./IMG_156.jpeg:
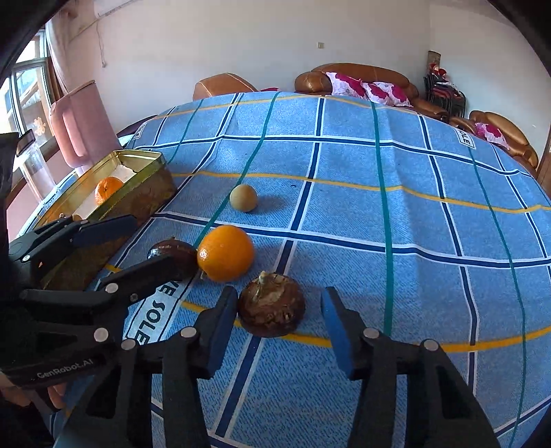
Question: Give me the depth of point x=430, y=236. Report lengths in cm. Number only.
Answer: 15.2

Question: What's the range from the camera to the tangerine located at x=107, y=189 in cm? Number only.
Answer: 19.8

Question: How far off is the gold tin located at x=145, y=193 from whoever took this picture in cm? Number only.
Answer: 19.3

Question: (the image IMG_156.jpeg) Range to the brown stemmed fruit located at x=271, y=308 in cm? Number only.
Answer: 10.2

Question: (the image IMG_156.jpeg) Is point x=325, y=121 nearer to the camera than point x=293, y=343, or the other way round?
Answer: point x=293, y=343

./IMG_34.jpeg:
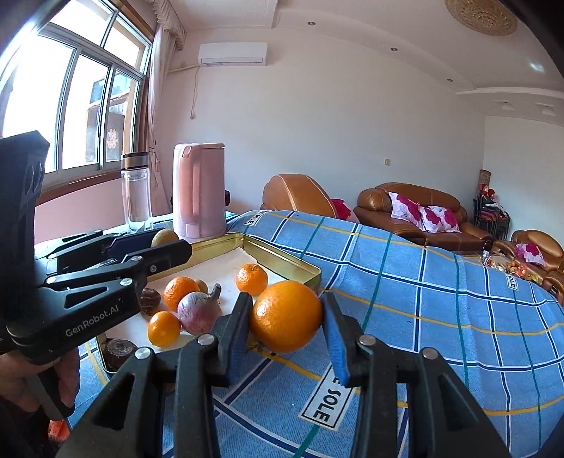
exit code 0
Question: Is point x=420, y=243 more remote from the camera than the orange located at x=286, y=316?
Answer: yes

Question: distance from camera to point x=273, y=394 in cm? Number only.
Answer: 16.2

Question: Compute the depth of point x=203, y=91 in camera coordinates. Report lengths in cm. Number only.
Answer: 195.2

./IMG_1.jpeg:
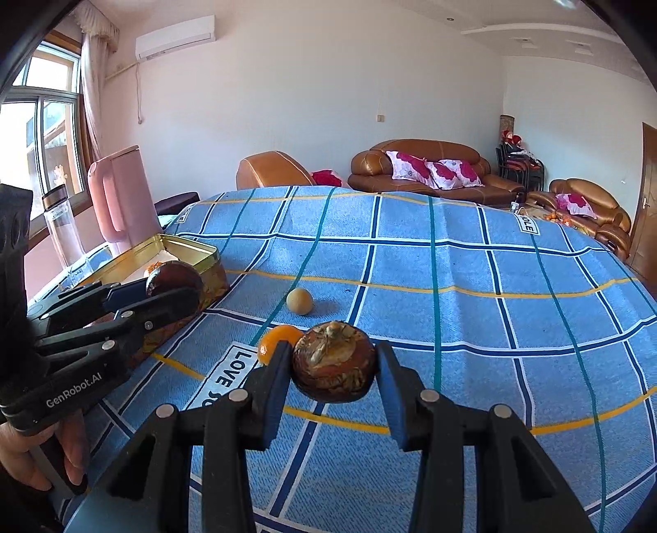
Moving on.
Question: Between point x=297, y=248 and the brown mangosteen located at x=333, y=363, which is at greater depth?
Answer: point x=297, y=248

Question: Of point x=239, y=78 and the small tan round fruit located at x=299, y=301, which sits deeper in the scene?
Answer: point x=239, y=78

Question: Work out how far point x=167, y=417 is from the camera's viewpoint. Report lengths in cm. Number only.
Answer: 5.9

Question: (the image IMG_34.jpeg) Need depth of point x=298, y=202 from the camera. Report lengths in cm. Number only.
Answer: 133.2

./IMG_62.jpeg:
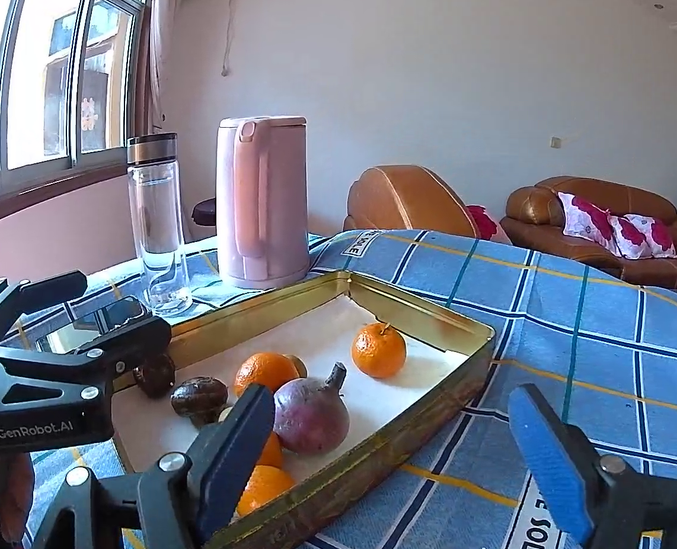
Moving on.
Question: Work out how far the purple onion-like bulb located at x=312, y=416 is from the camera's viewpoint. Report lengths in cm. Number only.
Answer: 20.4

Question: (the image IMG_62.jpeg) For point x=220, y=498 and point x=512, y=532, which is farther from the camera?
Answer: point x=512, y=532

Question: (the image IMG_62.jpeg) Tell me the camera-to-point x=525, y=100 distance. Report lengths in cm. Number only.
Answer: 229.0

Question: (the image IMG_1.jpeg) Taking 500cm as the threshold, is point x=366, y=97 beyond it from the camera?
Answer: no

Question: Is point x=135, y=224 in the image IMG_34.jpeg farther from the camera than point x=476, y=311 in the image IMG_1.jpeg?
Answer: yes

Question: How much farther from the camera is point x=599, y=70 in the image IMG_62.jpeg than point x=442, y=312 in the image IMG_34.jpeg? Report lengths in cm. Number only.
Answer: 188.1

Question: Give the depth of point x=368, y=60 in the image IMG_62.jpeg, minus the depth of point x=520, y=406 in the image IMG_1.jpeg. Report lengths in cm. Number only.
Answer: 207.3

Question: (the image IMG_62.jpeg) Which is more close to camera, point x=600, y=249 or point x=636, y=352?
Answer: point x=636, y=352

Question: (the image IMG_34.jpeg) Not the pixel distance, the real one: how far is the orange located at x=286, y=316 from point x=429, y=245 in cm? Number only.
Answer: 239.9

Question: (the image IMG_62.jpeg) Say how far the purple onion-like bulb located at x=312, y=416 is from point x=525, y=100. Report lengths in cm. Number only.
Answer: 290.0

